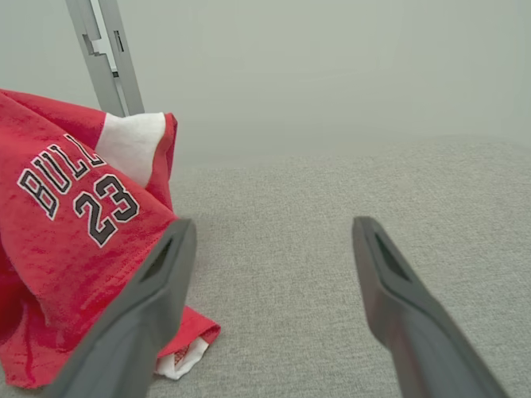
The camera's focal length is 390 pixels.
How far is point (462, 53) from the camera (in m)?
0.725
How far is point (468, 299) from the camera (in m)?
0.250
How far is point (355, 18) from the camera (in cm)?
68.4
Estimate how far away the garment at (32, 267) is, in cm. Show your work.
Physical span: about 16.2 cm
Edge pixels: (15, 385), (57, 101)
Span in pixels = sqrt((57 - 15)^2 + (385 - 101)^2) = 287 px
Depth = focal length * physical span / span in pixels = 390 * 16.2 / 287 = 22.0 cm
